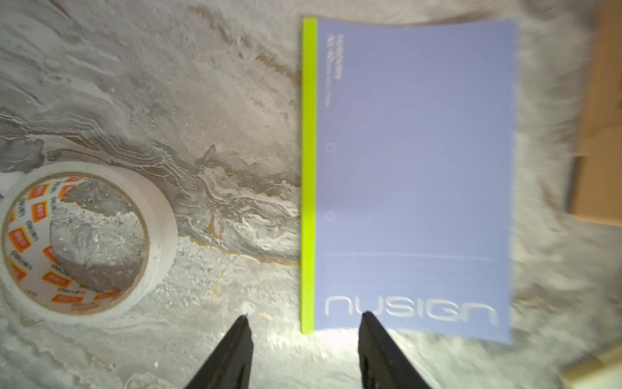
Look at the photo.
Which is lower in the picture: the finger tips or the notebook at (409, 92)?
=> the finger tips
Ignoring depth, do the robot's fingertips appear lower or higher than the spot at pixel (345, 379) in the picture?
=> higher
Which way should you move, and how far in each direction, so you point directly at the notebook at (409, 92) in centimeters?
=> 8.0 centimeters to the right, 8.1 centimeters up
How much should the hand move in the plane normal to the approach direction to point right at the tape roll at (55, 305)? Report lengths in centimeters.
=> 15.2 centimeters to the left, 2.5 centimeters down
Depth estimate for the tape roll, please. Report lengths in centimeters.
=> ~13.2 centimeters
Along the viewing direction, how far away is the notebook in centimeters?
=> ~16.7 centimeters
